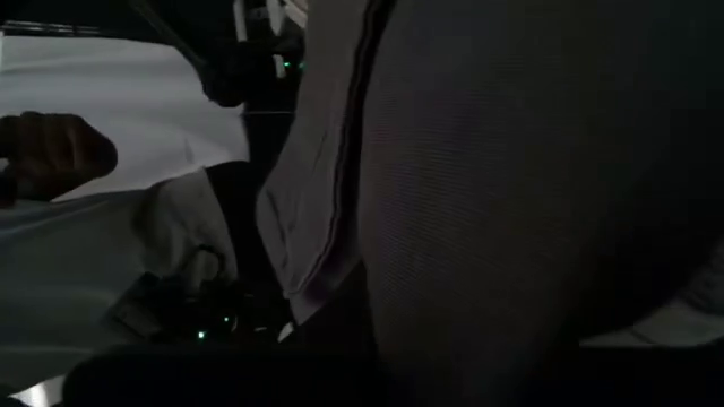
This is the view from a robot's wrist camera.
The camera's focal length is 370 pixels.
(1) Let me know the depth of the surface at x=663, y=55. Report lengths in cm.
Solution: 6.4
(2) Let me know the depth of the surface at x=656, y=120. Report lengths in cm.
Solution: 6.4
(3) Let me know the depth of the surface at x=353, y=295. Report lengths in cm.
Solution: 7.7
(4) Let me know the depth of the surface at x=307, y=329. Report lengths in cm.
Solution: 6.2
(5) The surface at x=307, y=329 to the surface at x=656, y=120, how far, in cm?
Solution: 7.1
